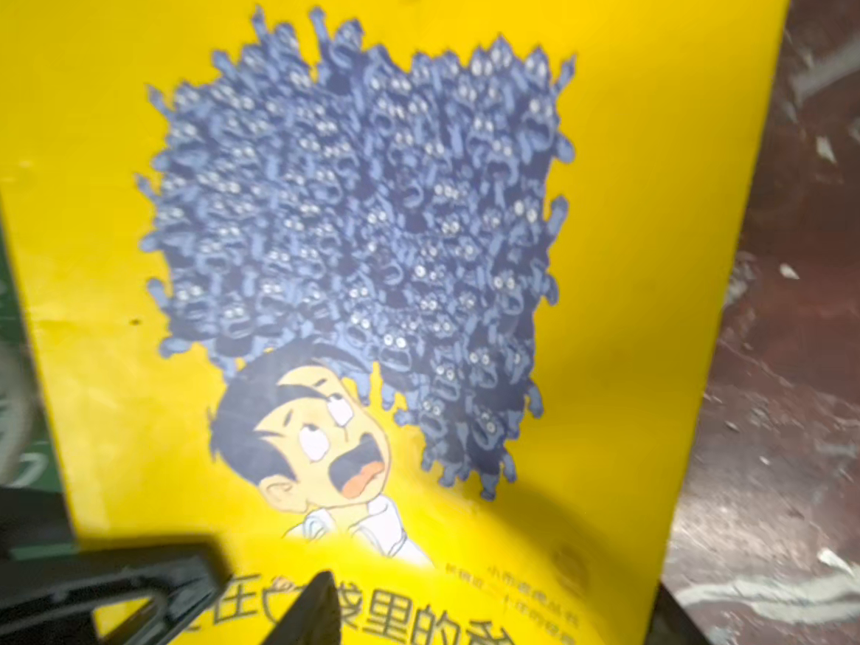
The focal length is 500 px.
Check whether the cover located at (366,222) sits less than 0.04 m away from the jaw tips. No
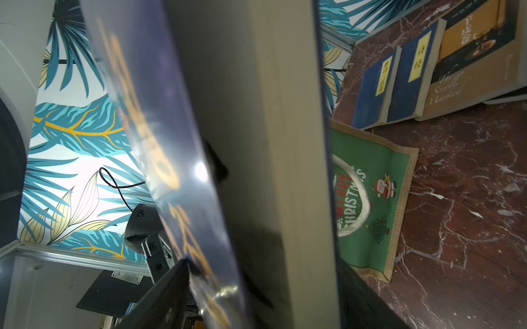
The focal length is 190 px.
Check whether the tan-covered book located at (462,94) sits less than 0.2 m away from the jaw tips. No
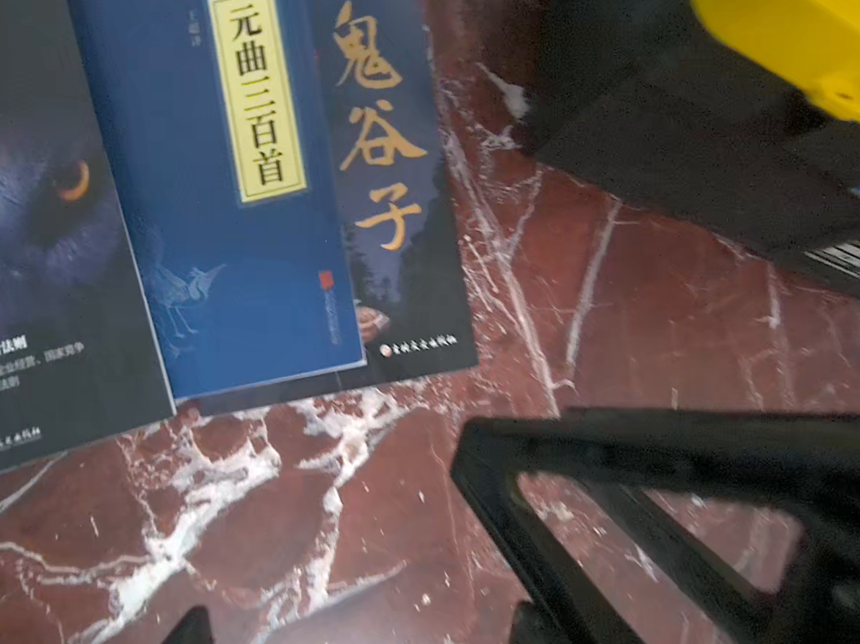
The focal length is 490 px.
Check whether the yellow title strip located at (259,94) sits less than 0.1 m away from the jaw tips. No
